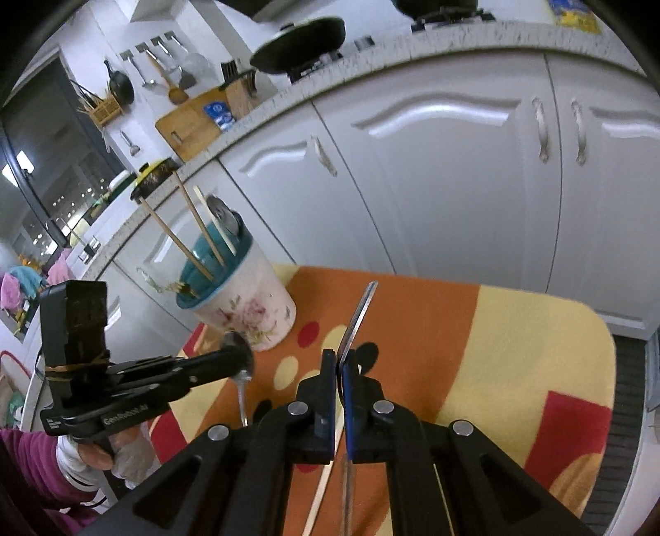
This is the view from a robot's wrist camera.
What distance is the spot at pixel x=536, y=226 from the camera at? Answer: about 36.2 cm
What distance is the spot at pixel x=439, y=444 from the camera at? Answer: about 6.6 cm
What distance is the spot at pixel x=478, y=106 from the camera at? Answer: about 26.6 cm
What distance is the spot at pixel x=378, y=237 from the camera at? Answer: about 66.5 cm
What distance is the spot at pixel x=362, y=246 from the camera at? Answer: about 73.2 cm
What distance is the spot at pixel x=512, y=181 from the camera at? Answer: about 33.1 cm
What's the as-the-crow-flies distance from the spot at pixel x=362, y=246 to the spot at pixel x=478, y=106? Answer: about 51.1 cm
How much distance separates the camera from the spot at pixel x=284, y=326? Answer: about 30.3 cm
